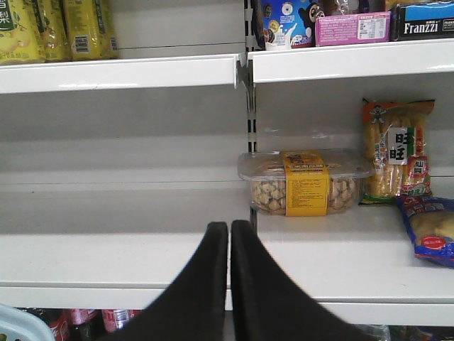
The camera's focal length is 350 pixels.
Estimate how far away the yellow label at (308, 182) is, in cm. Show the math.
Real size ≈ 7.2 cm
Opposite edges: (285, 184), (328, 182)
Apparent size = √((328 − 285)² + (184 − 182)²) = 43 px
Distance = focal length × real size / apparent size = 350 × 7.2 / 43 = 58.6 cm
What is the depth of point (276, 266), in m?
0.088
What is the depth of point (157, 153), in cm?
79.9
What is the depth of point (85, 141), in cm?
81.1
